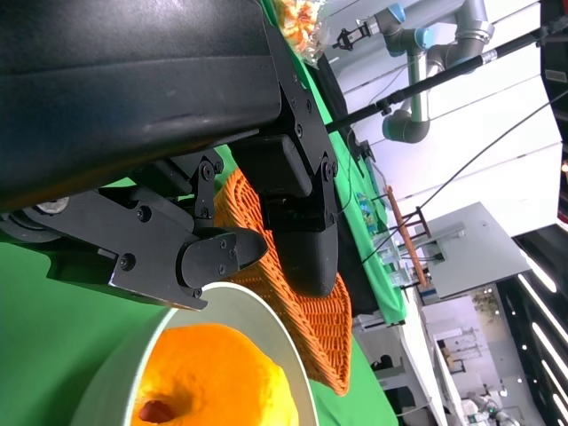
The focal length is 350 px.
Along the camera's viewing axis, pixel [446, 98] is 1941 mm out.
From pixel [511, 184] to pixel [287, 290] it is 2207 mm.
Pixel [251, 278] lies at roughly 370 mm from the camera.
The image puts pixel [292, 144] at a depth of 113 mm.
